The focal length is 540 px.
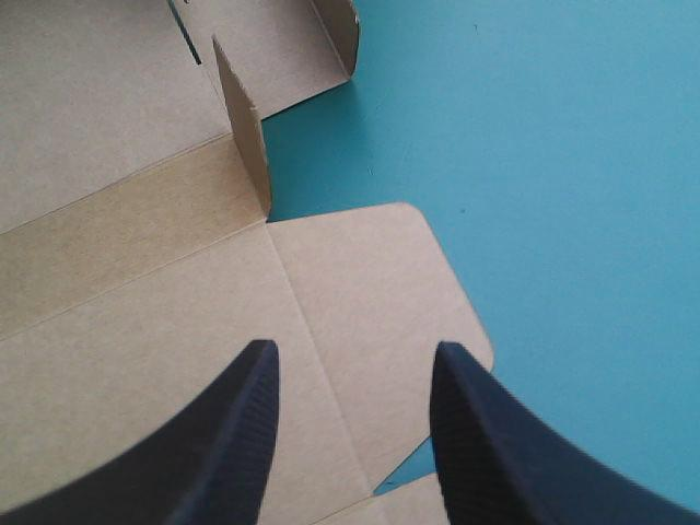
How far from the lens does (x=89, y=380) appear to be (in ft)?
1.166

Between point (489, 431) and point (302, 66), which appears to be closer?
point (489, 431)

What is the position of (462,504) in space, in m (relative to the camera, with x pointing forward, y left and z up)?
(0.096, -0.020, -0.047)

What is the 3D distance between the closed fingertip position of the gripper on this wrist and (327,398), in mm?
217

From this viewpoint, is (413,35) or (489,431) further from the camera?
(413,35)

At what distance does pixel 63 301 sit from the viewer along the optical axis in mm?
387

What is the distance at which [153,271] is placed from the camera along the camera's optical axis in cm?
38.4

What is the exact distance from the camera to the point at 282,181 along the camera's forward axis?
0.401 metres

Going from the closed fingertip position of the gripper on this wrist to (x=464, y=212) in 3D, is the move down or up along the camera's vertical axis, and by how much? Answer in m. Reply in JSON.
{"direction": "up", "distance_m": 0.049}

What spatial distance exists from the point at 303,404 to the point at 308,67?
0.266 m

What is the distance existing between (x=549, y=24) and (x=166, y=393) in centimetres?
39.5

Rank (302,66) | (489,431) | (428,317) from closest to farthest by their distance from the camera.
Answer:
1. (489,431)
2. (428,317)
3. (302,66)

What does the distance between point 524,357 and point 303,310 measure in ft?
0.461

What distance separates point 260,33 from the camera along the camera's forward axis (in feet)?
1.517

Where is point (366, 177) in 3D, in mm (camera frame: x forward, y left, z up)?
(393, -13, 43)

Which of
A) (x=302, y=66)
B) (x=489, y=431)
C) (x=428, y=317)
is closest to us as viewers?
(x=489, y=431)

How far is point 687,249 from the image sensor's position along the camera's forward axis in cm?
34.3

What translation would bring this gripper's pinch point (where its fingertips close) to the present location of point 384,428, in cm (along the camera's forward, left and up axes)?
(19.6, -1.9, -8.0)

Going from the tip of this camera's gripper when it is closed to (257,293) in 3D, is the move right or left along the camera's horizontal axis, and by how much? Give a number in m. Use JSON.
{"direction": "left", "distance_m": 0.063}

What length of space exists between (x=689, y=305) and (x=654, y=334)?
0.029 metres

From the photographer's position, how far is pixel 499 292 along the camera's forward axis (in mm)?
345

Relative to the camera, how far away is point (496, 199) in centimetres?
37.3

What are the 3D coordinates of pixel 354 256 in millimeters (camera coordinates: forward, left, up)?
(366, -4, -13)

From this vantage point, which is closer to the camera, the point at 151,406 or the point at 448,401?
the point at 448,401

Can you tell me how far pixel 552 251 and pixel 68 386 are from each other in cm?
32.8

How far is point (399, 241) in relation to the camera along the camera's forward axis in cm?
36.6

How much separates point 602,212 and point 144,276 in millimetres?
316
